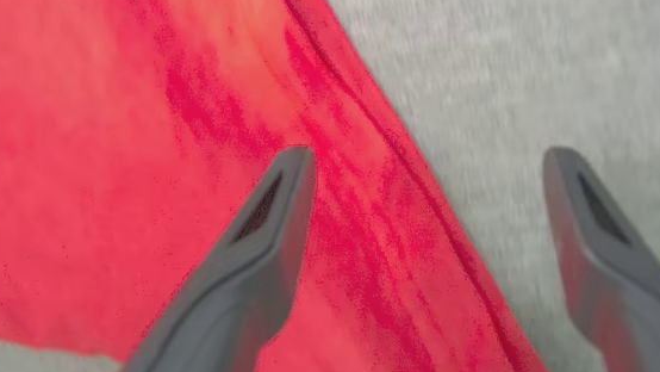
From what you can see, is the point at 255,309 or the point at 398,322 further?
the point at 398,322

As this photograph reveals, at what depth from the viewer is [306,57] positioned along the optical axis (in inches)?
6.24

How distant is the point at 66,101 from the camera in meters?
0.187

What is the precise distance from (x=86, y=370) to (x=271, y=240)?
0.132 metres

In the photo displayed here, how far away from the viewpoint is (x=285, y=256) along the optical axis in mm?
89

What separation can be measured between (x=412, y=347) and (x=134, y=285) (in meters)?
0.083

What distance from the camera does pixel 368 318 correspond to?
0.505ft

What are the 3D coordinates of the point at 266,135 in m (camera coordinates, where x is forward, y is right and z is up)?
(0.166, -0.018, 0.014)

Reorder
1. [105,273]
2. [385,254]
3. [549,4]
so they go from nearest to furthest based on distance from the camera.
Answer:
[549,4], [385,254], [105,273]

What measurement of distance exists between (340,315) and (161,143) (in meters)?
0.072

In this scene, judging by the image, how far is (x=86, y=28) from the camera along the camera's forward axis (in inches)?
7.19

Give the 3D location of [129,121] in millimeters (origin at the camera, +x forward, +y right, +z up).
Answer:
(179, -58, 20)

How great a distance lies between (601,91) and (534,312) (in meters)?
0.057

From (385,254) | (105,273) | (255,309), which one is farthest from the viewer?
(105,273)

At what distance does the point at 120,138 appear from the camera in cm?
18.1

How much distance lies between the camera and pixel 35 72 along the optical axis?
19.1cm

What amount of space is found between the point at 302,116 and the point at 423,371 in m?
0.075

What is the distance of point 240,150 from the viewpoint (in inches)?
6.64

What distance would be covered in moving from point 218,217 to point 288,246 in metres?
0.083

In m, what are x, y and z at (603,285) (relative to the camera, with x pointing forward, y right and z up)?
(0.077, 0.038, -0.014)

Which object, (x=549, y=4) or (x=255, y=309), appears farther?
(x=549, y=4)

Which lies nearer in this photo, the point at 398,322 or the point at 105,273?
the point at 398,322

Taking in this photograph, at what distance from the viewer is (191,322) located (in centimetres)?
7.6
